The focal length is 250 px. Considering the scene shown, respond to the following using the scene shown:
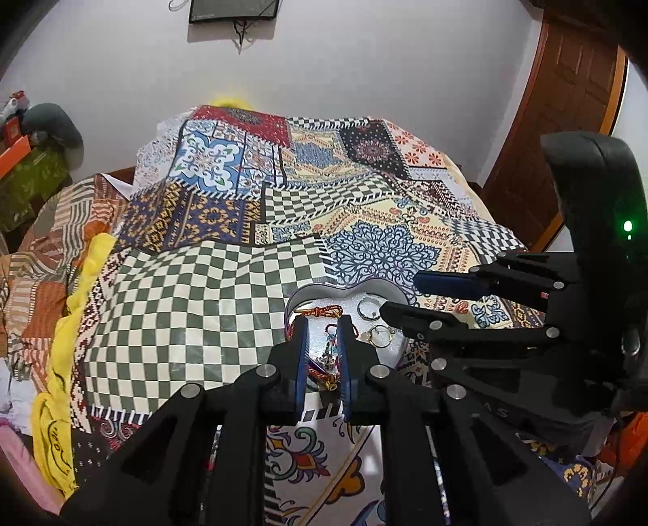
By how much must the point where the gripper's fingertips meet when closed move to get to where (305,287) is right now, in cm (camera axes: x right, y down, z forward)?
(-1.5, -1.3, 6.6)

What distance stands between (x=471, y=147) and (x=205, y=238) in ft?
6.82

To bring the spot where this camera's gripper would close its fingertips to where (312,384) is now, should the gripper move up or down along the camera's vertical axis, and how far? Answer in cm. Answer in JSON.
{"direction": "down", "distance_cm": 6.3}

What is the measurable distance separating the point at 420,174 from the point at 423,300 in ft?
1.47

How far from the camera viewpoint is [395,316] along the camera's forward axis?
0.504 feet

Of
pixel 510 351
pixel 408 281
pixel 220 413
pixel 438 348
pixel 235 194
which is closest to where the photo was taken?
pixel 220 413

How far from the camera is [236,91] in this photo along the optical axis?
3.171ft

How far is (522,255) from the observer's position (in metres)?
0.14

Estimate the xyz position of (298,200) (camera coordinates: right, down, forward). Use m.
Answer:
(-0.042, -0.097, 0.393)

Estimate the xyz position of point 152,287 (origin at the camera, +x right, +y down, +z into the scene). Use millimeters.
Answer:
(-164, 25, 195)

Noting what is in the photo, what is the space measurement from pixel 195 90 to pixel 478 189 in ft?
7.49

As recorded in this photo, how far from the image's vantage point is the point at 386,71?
1.06 metres

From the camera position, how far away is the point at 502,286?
13.0 cm

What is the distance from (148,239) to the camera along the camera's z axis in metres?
0.25

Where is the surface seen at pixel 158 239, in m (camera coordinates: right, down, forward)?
(-0.207, -0.026, 0.258)

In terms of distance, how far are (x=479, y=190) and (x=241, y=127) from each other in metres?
2.17

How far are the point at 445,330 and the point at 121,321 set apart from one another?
0.25 m

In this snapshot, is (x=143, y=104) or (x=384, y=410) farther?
(x=143, y=104)

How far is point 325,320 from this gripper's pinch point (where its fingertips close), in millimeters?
63

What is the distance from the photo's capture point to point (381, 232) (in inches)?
11.37

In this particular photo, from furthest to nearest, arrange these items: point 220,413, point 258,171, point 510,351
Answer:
point 258,171
point 510,351
point 220,413

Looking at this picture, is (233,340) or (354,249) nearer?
(233,340)

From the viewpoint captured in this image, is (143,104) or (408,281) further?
(143,104)

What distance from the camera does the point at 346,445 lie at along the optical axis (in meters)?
0.14

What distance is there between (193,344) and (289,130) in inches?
23.20

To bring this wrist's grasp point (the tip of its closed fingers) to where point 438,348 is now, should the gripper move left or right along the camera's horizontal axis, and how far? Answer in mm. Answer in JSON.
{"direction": "right", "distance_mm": 56}

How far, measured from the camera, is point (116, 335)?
15.6 cm
